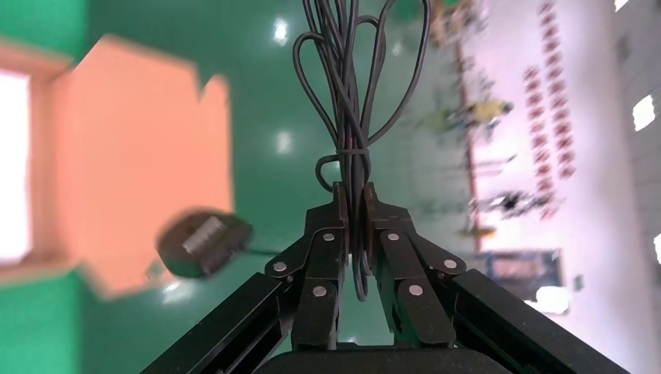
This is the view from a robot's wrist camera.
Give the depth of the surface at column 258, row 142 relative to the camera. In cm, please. Roughly 63 cm.
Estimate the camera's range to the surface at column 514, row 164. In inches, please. Approximately 124 in.
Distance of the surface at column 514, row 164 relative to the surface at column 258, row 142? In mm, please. I get 3119 mm.
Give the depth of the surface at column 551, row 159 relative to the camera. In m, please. Roughly 3.10 m.
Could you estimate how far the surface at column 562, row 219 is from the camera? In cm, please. About 308 cm.
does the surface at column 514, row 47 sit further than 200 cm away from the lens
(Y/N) Y
